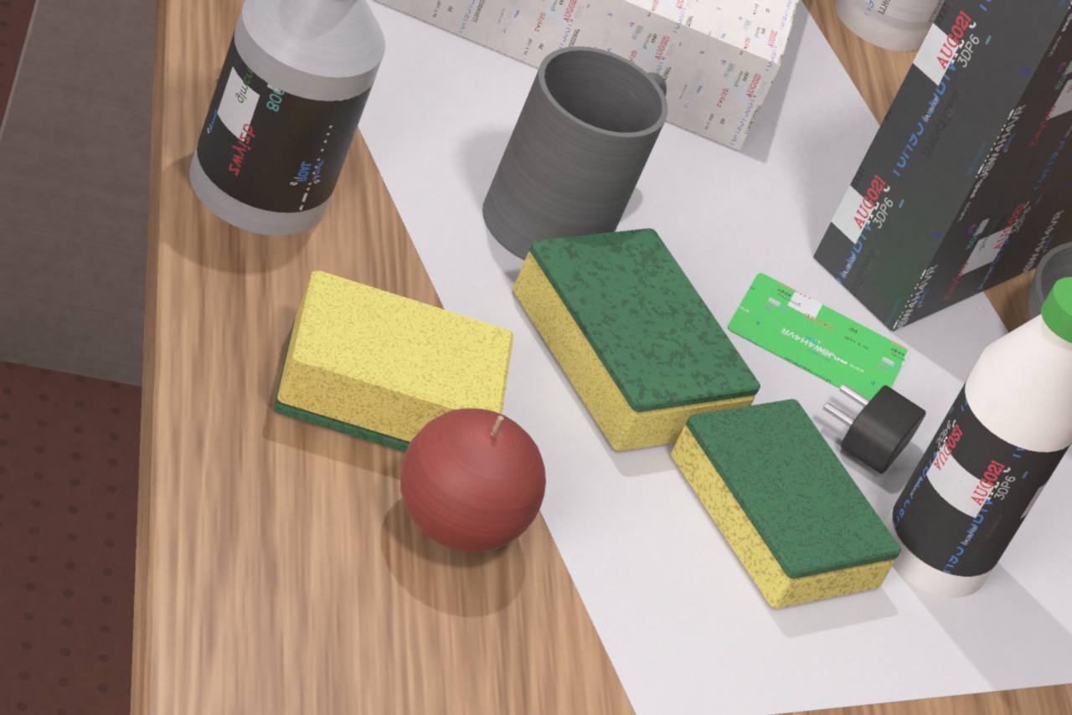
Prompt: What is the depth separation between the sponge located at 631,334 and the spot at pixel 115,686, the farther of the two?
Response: 73 cm

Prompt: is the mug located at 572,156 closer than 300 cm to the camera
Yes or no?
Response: Yes

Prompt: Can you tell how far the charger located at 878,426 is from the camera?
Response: 151 cm

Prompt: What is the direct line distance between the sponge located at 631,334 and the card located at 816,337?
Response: 14 cm

